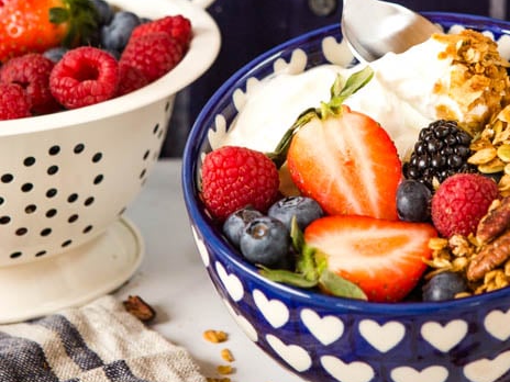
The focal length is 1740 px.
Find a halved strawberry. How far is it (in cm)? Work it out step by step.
Pixel: (374, 253)
Edges: (303, 235), (424, 266)
Span in the image = √((424 − 303)² + (266 − 235)²) = 125 px
Real span ≈ 3.9 cm
Depth = focal length × real span ÷ span in the image = 1740 × 3.9 ÷ 125 = 54.3 cm
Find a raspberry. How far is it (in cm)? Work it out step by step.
Pixel: (237, 180)
Edges: (202, 183), (278, 177)
Span in the image = √((278 − 202)² + (183 − 177)²) = 76 px
Real span ≈ 2.5 cm
Depth = focal length × real span ÷ span in the image = 1740 × 2.5 ÷ 76 = 57.2 cm
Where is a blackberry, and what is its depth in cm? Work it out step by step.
Pixel: (439, 153)
Edges: (406, 178), (464, 130)
Span in the image = √((464 − 406)² + (178 − 130)²) = 75 px
Real span ≈ 2.5 cm
Depth = focal length × real span ÷ span in the image = 1740 × 2.5 ÷ 75 = 58.0 cm
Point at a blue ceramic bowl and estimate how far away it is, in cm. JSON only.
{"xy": [408, 328], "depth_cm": 51.7}
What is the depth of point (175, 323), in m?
0.647
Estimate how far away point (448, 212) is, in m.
0.546
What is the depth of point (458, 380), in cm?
53.1
